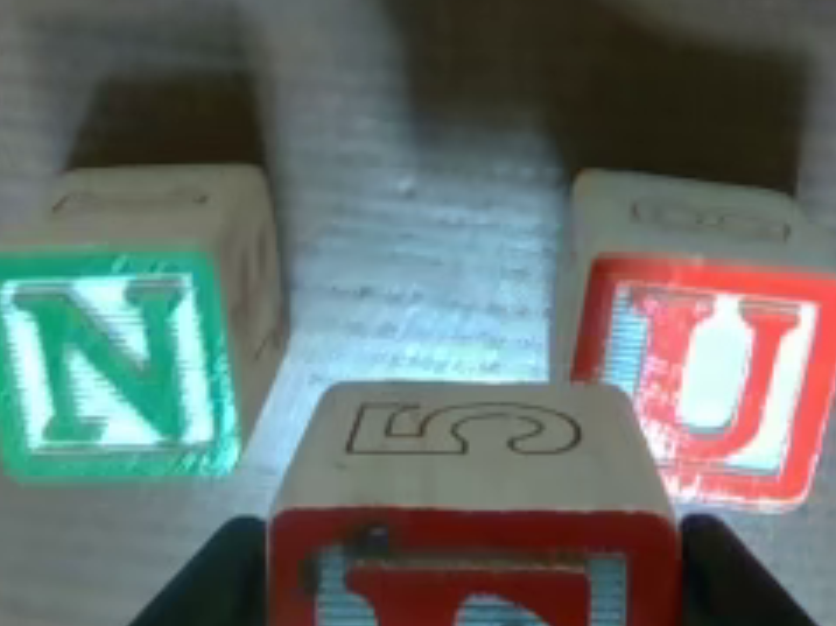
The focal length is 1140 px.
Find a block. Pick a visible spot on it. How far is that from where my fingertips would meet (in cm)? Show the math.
Where the fingertips would meet: at (441, 585), depth ≈ 9.5 cm
Block: at (470, 536), depth ≈ 8.1 cm
Forward = object depth - fingertip depth = 8.1 - 9.5 = -1.4 cm
Right of the fingertips ≈ 0.2 cm
Down from the fingertips ≈ -0.8 cm
Straight-line distance = √(forward² + right² + down²) = √((-1.4)² + 0.2² + (-0.8)²) = 1.6 cm
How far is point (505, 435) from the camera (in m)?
0.096
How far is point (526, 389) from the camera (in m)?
0.109
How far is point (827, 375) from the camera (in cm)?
12.7
